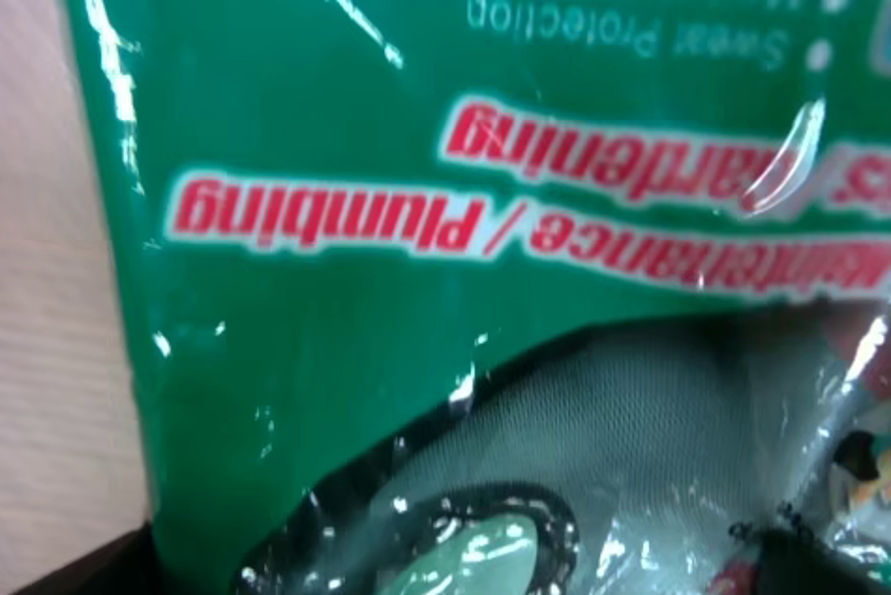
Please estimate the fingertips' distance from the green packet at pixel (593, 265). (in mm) ~50 mm
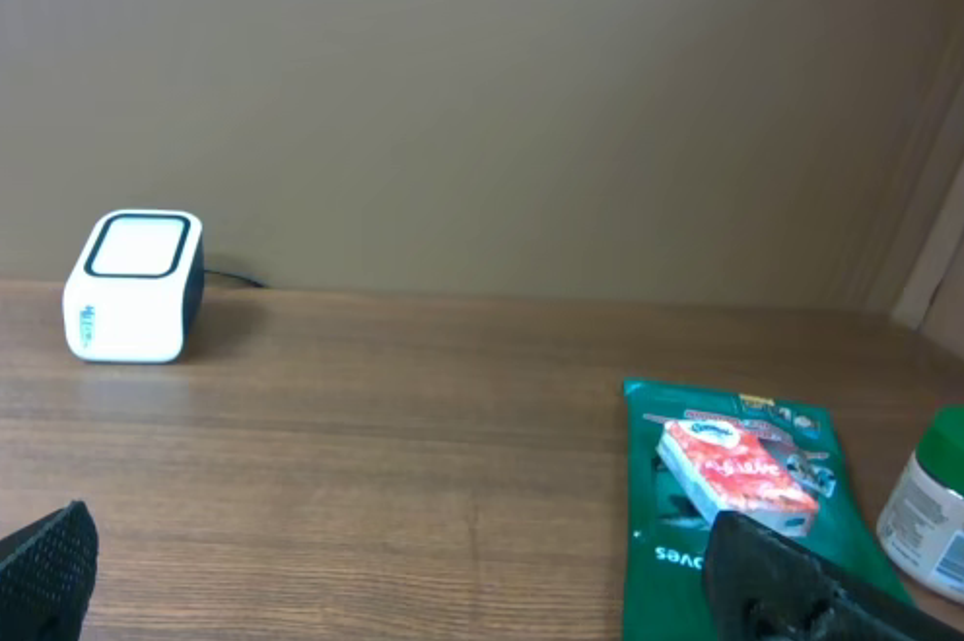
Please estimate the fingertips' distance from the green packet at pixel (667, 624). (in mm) ~255 mm
